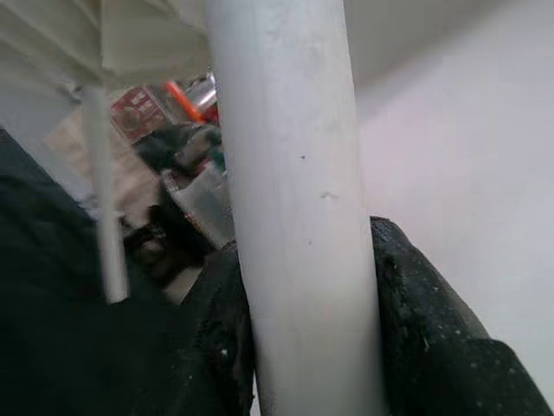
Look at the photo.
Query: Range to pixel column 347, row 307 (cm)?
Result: 6.4 centimetres
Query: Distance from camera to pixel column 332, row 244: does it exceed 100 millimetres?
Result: No
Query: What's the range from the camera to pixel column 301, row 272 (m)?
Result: 0.063 metres
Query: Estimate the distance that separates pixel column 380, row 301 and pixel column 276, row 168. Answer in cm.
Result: 3.3 centimetres
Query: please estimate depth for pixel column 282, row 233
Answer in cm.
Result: 6.3 centimetres
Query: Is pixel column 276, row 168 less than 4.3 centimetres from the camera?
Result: No
